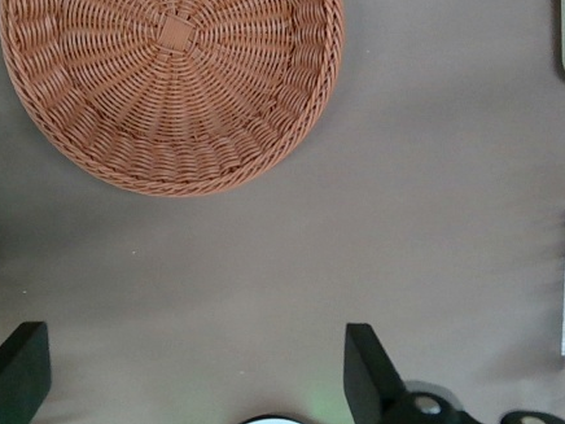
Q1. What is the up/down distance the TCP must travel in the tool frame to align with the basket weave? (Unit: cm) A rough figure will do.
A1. up 14 centimetres

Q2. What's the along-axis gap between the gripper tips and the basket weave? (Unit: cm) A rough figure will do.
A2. approx. 32 centimetres

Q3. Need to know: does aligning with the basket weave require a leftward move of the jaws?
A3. yes

